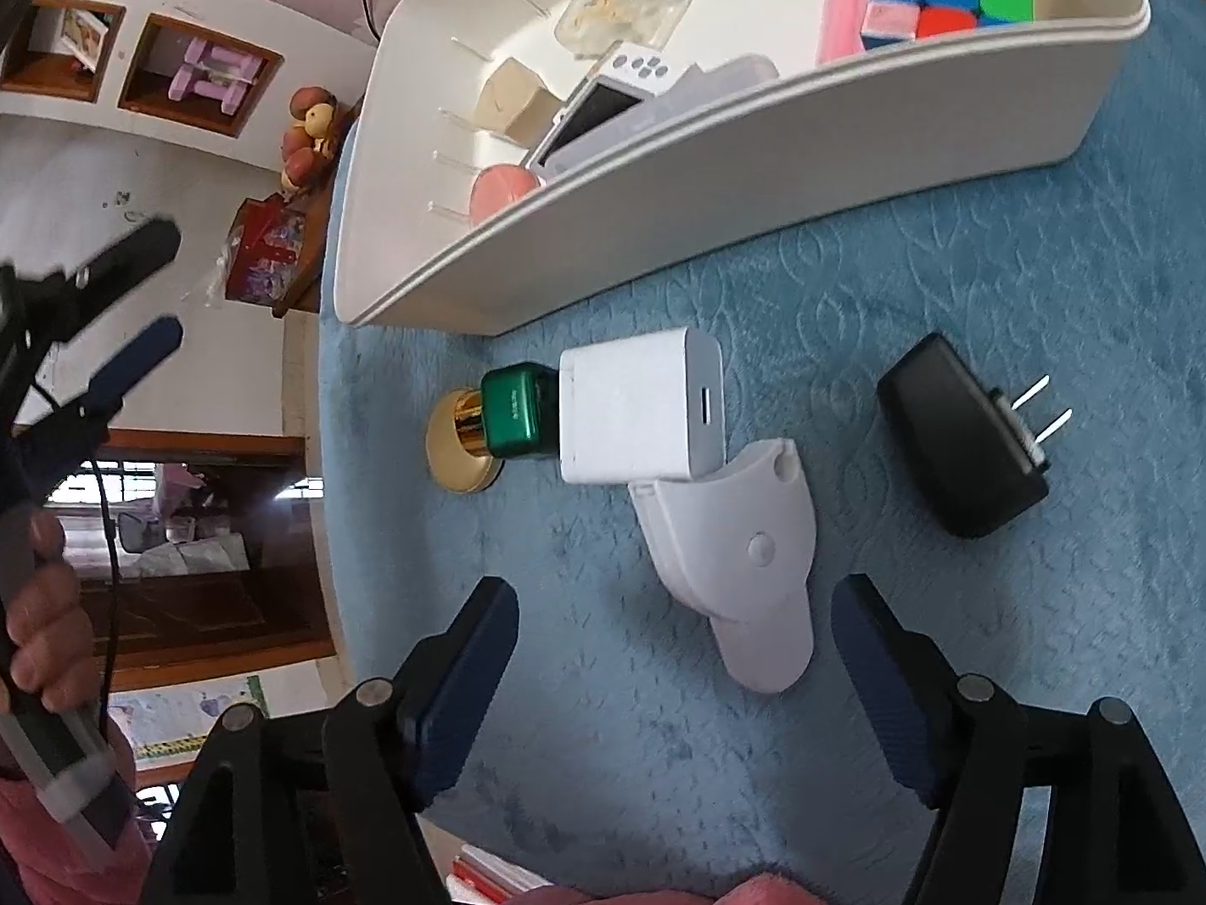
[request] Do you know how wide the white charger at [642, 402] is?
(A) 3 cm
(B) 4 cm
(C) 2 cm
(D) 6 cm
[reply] (D)
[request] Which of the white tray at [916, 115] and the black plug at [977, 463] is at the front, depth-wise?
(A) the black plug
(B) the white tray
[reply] (B)
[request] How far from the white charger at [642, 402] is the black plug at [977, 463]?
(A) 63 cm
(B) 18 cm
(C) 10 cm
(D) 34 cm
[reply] (C)
